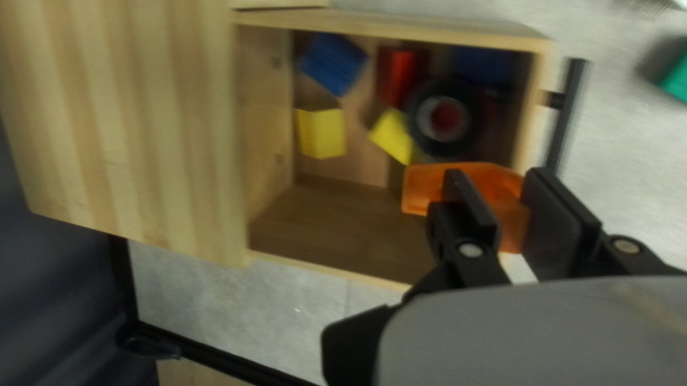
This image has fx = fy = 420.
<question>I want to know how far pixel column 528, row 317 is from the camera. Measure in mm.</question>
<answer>75 mm</answer>
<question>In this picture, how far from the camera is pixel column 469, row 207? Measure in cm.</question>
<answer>12.9 cm</answer>
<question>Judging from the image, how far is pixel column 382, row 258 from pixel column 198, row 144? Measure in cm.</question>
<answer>14.3 cm</answer>
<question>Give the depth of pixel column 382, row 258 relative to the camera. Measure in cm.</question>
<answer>28.1 cm</answer>
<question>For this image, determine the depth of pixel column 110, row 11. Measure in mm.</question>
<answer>261 mm</answer>
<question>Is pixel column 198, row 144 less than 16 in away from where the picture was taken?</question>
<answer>Yes</answer>
